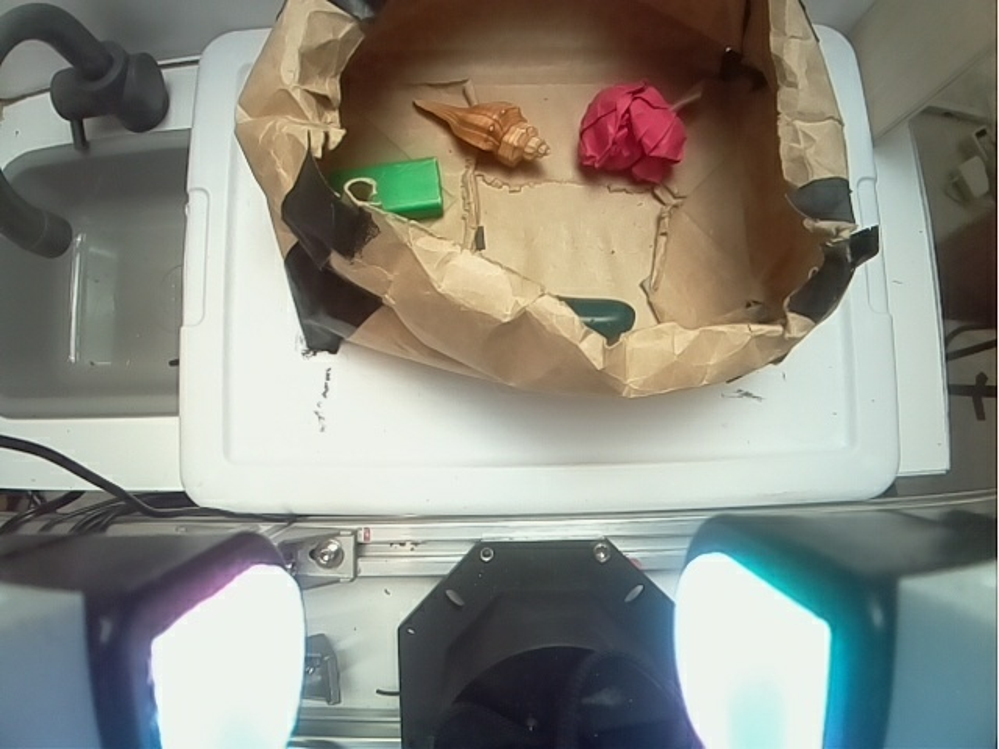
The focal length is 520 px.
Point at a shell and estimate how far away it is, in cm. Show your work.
Position in the image: (484, 128)
Edges: (470, 146), (495, 101)
Span in the image = sqrt((495 - 470)**2 + (146 - 101)**2) = 51 px
Actual span ~ 2.8 cm
Depth = focal length * actual span / span in the image = 520 * 2.8 / 51 = 28.5 cm
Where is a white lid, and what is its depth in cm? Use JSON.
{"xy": [547, 445], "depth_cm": 29.3}
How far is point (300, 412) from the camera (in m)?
0.300
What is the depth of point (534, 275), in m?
0.291
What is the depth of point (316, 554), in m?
0.305
